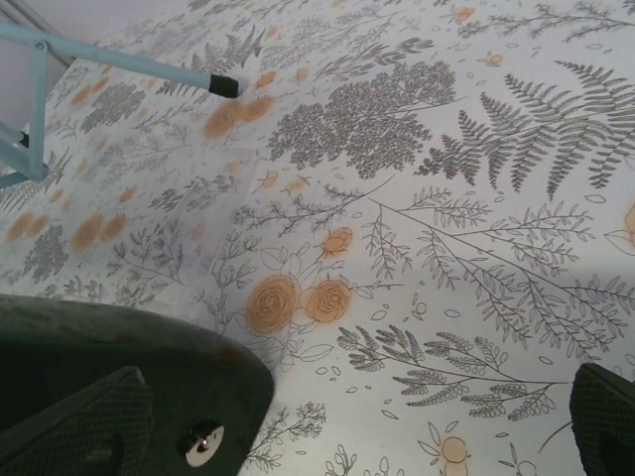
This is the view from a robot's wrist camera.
The spot at pixel (2, 195) is how far from the spot at pixel (226, 305) in millimeters? No need to be exact. Answer in JSON.
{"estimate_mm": 484}
The spot at pixel (388, 39) is how far from the spot at pixel (616, 454) in millimeters? No need to be exact. Answer in JSON.
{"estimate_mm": 341}
The spot at pixel (401, 261) is how far from the spot at pixel (551, 270) in millimeters? No need to be exact. Answer in JSON.
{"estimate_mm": 77}
Compare the depth of the spot at pixel (551, 270) and the spot at pixel (388, 39). Which is farther? Answer in JSON.
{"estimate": "spot at pixel (388, 39)"}
For the spot at pixel (226, 305) and the spot at pixel (616, 454), whose distance to the camera is larger? Answer in JSON.
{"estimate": "spot at pixel (226, 305)"}
